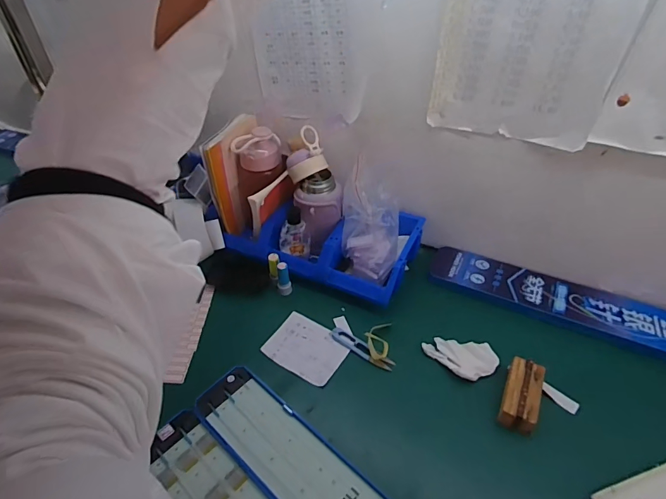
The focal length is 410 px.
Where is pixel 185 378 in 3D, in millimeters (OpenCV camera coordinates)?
(-216, 188, 582)

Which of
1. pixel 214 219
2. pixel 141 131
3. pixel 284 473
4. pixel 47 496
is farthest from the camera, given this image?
pixel 214 219

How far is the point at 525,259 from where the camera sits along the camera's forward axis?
0.752 m

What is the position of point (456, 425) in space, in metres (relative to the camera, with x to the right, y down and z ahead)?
(0.158, 0.228, 0.544)

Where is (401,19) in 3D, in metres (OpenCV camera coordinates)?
(0.095, -0.327, 0.592)

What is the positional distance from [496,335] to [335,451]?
0.975ft

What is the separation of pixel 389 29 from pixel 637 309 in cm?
56.6

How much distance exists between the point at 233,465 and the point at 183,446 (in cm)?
7.1

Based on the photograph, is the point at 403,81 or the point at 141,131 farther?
the point at 403,81

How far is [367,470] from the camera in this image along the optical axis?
49.0 centimetres

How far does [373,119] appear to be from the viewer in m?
0.689

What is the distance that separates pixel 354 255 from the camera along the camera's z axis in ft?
2.318

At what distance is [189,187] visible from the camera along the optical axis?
721mm

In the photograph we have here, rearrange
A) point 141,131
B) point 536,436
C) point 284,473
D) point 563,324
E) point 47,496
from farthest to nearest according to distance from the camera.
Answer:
1. point 563,324
2. point 536,436
3. point 284,473
4. point 141,131
5. point 47,496

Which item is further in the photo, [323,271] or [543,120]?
[323,271]

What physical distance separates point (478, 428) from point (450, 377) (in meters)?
0.072

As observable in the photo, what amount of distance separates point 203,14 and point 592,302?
0.701 meters

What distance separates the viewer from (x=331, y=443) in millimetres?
511

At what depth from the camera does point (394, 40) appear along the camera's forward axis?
2.014 ft

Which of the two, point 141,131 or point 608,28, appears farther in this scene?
point 608,28

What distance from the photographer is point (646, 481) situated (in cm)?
46.6

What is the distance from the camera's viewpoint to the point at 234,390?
21.88 inches

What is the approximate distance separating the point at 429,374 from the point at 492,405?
0.087m
